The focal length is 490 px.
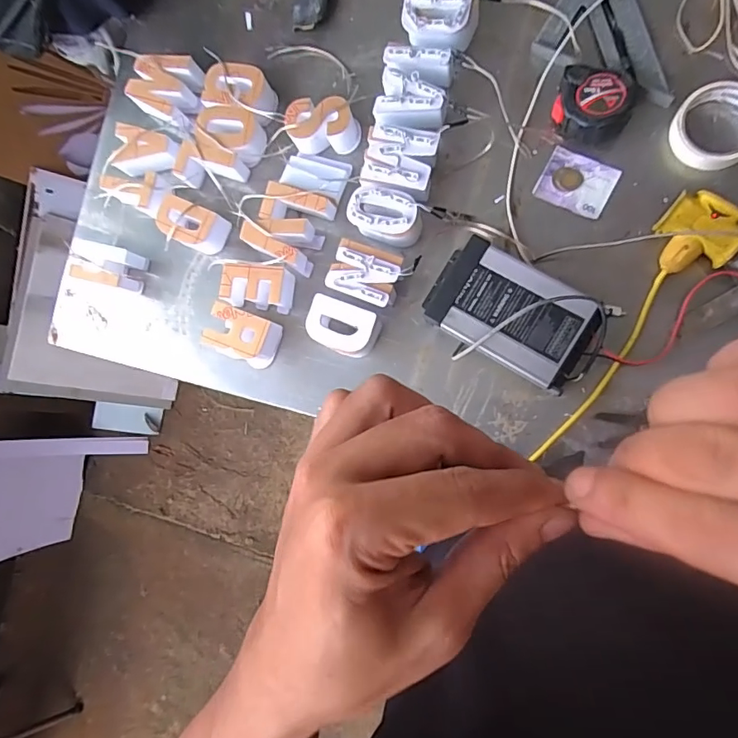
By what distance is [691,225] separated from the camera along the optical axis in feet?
1.765

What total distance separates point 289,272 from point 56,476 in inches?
53.10

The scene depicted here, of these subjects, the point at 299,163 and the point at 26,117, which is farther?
the point at 26,117

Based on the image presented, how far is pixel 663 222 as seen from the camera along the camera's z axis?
555 millimetres

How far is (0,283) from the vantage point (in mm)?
1359

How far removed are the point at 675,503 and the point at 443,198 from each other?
55.5 cm

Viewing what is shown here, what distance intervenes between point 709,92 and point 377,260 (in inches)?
16.93

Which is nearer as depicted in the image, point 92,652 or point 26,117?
point 26,117

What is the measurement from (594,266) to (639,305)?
0.069m

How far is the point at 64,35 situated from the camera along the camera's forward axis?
743 mm

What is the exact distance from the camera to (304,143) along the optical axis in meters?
0.663

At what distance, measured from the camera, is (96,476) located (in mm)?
1604

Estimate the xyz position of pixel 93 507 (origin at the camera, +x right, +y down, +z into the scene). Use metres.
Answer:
(-0.902, 0.455, 1.612)

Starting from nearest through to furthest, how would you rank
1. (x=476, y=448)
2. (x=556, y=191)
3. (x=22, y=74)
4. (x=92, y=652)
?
(x=476, y=448) → (x=556, y=191) → (x=22, y=74) → (x=92, y=652)

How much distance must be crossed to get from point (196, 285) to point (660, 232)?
600 mm

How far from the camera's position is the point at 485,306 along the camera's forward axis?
0.560m

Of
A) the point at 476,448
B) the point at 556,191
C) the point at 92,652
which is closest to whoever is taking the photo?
the point at 476,448

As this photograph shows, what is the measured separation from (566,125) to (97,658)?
80.25 inches

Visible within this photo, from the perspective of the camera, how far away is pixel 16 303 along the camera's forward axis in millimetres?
1326

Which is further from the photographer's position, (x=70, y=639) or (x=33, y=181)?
(x=70, y=639)

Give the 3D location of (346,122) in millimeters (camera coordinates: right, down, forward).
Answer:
(-30, -319, 637)

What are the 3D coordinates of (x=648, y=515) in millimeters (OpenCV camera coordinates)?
(82, 43, 145)

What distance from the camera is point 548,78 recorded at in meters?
0.614
